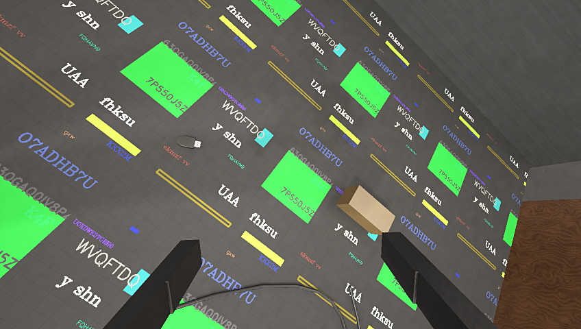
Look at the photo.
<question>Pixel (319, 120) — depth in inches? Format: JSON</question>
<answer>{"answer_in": 15}</answer>
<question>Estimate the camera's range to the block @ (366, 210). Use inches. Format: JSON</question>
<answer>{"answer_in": 13}</answer>
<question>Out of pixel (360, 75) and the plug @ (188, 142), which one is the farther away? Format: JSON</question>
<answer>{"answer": "pixel (360, 75)"}</answer>
